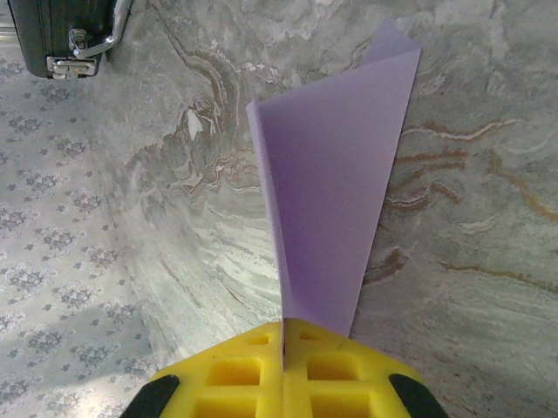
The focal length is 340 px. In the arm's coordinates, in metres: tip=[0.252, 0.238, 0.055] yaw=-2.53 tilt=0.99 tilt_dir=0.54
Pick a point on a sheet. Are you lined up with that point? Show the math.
Sheet: pixel (336, 174)
Going straight down, the gripper lands at: (382, 289)
Error right in the image ≈ -0.019 m
Error up in the image ≈ 0.035 m
Image right, in the arm's axes = (cos(yaw), sin(yaw)) = (cos(-2.53), sin(-2.53)) = (-0.819, -0.574)
Image up, in the arm's axes = (-sin(yaw), cos(yaw)) = (0.574, -0.819)
Move = error right × image right + error up × image up = -0.019 × (-0.819, -0.574) + 0.035 × (0.574, -0.819) = (0.036, -0.018) m
Goal = tip + move = (0.252, 0.238) + (0.036, -0.018) = (0.288, 0.220) m
Length of the move = √(0.036² + (-0.018)²) = 0.040 m
Lined up (within 0.02 m)? 0.040 ≥ 0.02, so no
